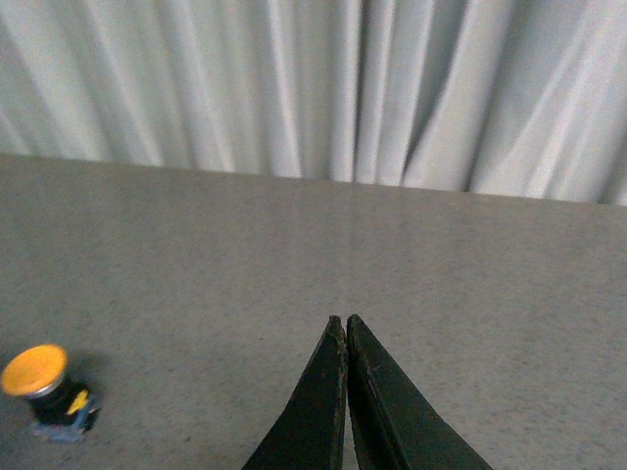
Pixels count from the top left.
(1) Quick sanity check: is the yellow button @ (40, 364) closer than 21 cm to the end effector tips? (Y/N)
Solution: N
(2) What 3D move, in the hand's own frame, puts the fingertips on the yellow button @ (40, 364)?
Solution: 19.6 cm to the left, 13.8 cm down, 11.1 cm forward
